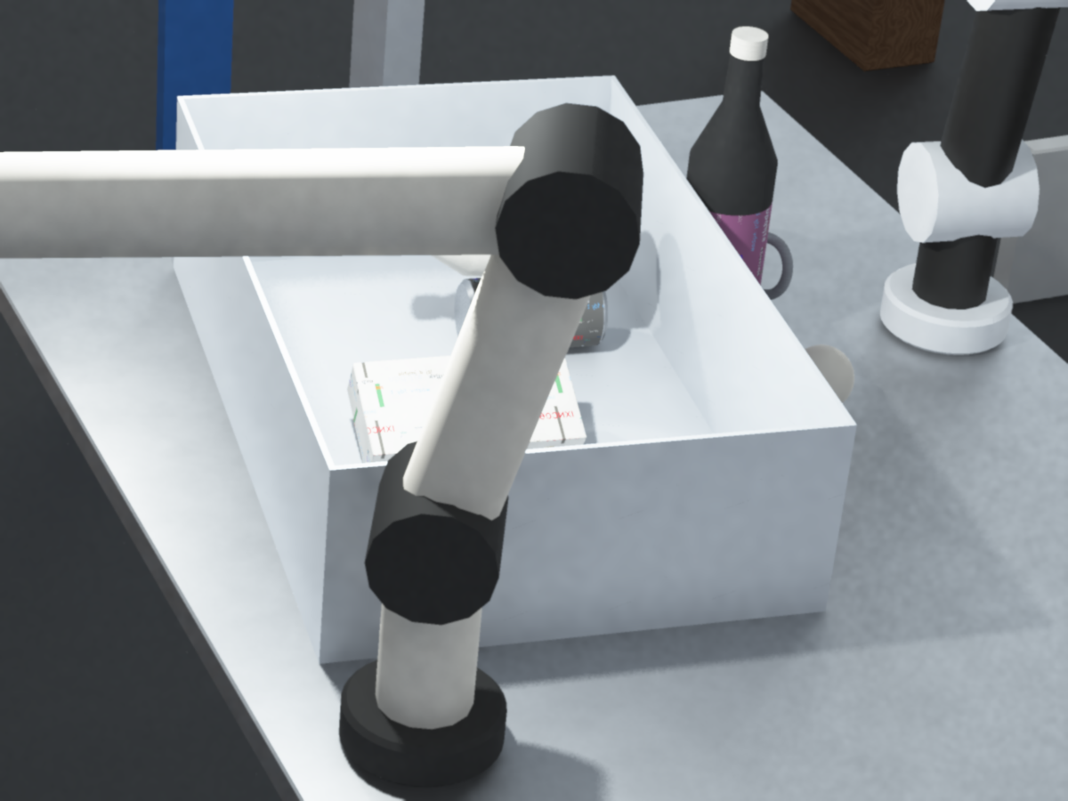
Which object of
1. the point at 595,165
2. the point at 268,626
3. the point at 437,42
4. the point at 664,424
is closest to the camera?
the point at 595,165

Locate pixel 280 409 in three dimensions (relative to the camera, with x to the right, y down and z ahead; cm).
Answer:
(-19.1, 0.7, 220.6)

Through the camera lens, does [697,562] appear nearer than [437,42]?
Yes

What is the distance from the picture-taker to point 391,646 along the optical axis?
200.9 cm

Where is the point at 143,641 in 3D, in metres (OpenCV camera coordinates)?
(-0.493, 0.304, 3.686)

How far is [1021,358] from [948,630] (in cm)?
44.4

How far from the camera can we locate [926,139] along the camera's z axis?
16.805 feet

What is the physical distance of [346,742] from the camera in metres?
2.05

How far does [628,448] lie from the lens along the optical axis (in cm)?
211.7

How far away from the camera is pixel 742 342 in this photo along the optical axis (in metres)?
2.37

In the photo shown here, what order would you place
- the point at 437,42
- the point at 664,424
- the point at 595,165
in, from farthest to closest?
1. the point at 437,42
2. the point at 664,424
3. the point at 595,165

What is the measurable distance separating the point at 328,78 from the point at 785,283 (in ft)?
8.63

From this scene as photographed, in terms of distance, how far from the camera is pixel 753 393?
92.80 inches

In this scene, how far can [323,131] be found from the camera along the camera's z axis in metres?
2.59

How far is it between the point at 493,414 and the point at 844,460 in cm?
38.6

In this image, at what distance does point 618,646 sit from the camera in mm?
2192

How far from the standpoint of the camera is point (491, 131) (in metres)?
2.64

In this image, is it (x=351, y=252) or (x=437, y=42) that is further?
(x=437, y=42)

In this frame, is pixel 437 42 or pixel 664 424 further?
pixel 437 42

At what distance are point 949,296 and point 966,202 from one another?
102 mm

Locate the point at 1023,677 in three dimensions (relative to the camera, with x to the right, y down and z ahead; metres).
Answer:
(0.369, 0.209, 2.201)

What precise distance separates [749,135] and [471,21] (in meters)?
2.98

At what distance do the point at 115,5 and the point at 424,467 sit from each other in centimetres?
353.3
